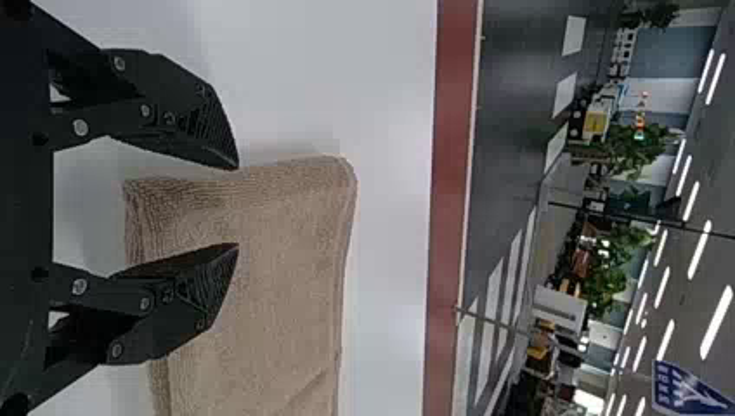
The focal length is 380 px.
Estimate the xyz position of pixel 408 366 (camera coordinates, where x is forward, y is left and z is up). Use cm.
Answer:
(59.2, -6.4, -25.4)

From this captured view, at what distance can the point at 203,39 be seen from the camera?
22.3cm

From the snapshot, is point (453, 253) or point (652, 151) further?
point (652, 151)

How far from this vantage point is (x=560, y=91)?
599.9 centimetres

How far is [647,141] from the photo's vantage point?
771.0 centimetres

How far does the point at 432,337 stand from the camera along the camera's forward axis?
3.256 metres

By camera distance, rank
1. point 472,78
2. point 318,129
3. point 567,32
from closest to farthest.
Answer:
point 318,129, point 472,78, point 567,32

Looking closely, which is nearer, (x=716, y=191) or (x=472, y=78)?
(x=472, y=78)

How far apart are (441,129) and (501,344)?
444.9cm

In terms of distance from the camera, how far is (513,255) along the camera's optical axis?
5305 millimetres

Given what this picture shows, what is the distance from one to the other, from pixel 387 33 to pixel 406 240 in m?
0.253

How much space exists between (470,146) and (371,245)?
110.31 inches

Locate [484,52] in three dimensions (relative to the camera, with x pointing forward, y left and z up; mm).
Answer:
(2897, -905, 1191)

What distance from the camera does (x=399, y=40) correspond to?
38.6cm

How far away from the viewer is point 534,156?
520.7 centimetres

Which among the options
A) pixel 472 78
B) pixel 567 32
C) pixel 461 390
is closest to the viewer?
pixel 472 78

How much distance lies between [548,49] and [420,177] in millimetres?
5116

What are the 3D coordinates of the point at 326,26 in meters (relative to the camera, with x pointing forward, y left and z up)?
(0.300, 0.033, 0.144)

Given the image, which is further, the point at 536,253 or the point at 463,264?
the point at 536,253

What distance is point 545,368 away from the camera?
770.4 centimetres

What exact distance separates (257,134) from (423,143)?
0.260 m

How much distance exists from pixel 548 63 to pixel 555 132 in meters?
1.808

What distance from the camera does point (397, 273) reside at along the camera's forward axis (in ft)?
1.622
